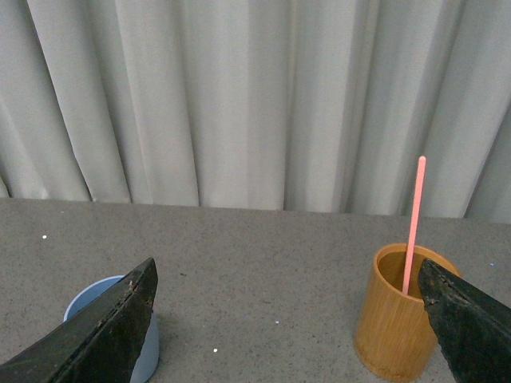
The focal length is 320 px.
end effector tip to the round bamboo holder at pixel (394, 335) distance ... 0.273 m
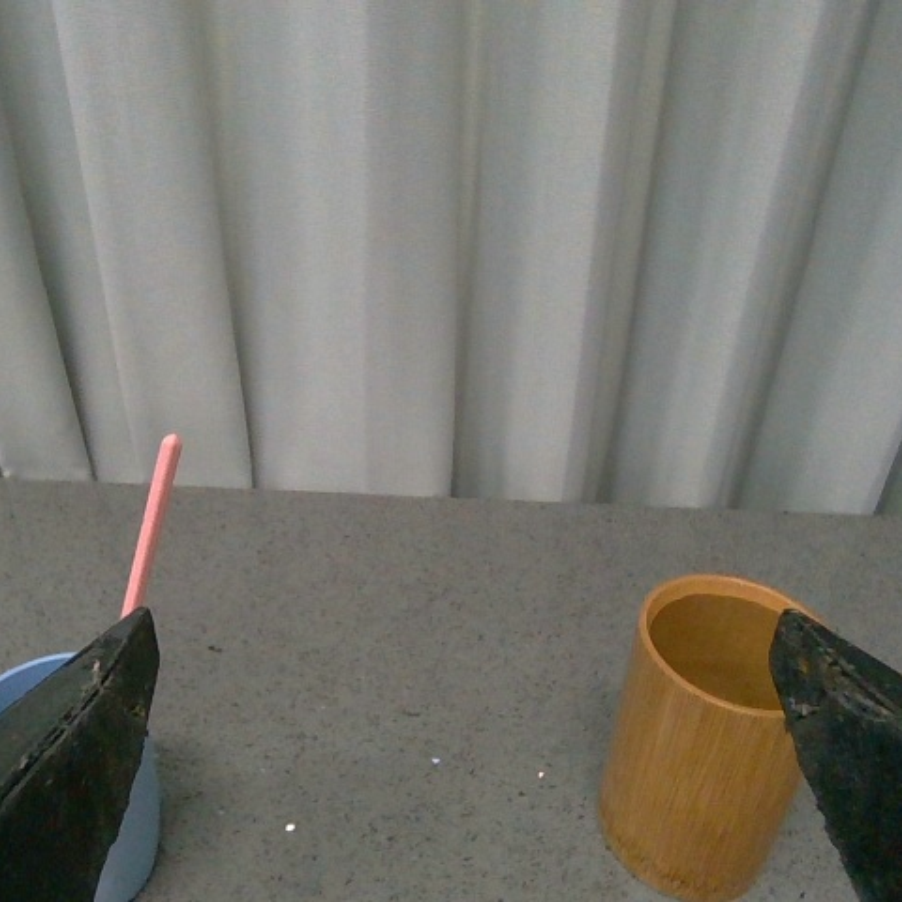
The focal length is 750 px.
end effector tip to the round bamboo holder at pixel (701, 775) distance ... 0.267 m
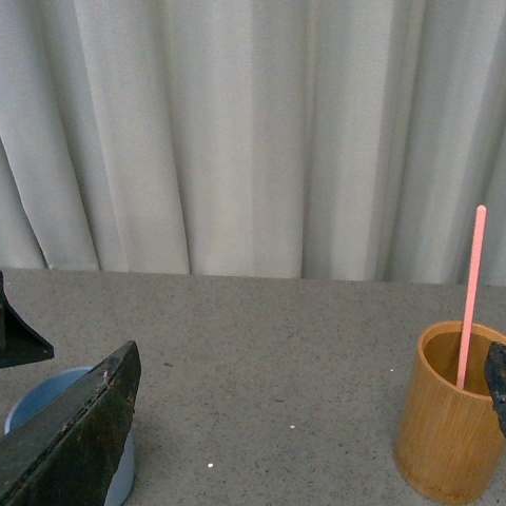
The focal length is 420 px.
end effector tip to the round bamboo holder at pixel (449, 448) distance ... 0.274 m
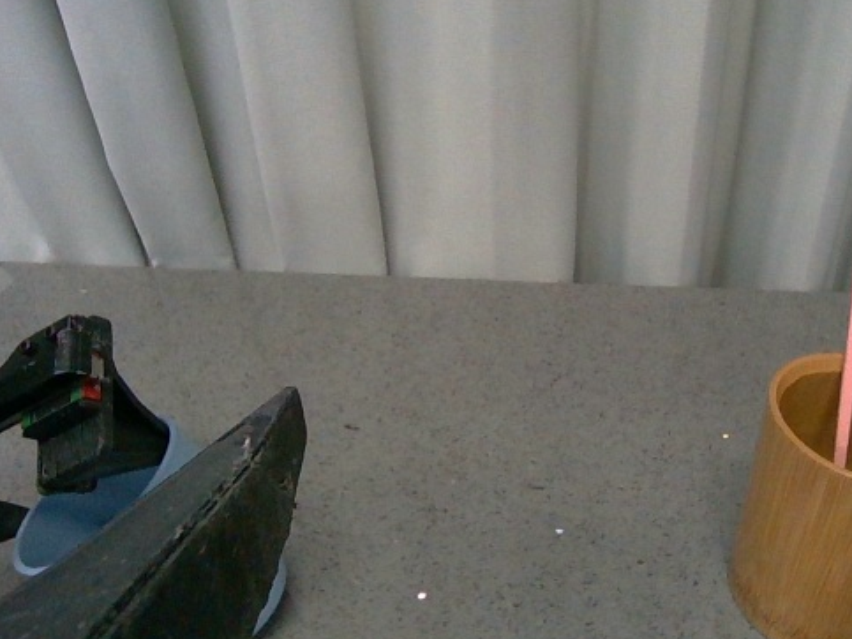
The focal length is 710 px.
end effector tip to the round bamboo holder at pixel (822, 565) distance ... 0.273 m
